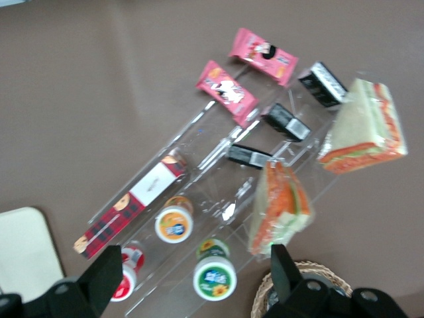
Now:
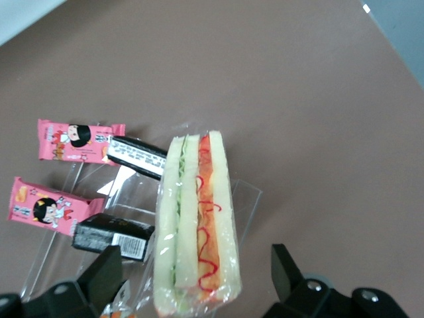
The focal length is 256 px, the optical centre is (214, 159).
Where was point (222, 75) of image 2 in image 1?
[362, 54]
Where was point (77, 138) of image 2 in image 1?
[267, 52]
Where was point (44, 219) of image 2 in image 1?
[222, 95]
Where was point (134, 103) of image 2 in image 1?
[295, 46]
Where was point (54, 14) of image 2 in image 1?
out of view
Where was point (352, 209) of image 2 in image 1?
[400, 183]
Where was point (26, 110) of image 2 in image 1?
[220, 17]
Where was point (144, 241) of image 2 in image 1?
[307, 130]
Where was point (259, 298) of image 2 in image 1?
[315, 212]
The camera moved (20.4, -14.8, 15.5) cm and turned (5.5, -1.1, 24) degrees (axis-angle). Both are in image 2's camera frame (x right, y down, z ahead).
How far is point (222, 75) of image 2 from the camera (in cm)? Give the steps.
Match in image 1: (362, 54)
Lens distortion: small
With the camera's turn undone = (362, 54) rotated by (-5.5, 1.1, -24) degrees = (313, 31)
Shift in x = 313 − 222 = 91 px
Pixels from centre = 313 − 214 = 99 px
Depth = (focal length × move right − pixels from centre × move ahead) ÷ shift = (256 × 20.4 − 99 × 15.5) ÷ 91 = (5222.4 − 1534.5) ÷ 91 = 3687.9 ÷ 91 = 40.5 cm
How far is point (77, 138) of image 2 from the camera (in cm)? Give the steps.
Match in image 1: (267, 52)
Lens distortion: small
With the camera's turn undone = (267, 52) rotated by (-5.5, 1.1, -24) degrees = (228, 66)
Shift in x = 228 − 77 = 151 px
Pixels from centre = 228 − 214 = 14 px
Depth = (focal length × move right − pixels from centre × move ahead) ÷ shift = (256 × 20.4 − 14 × 15.5) ÷ 151 = (5222.4 − 217) ÷ 151 = 5005.4 ÷ 151 = 33.1 cm
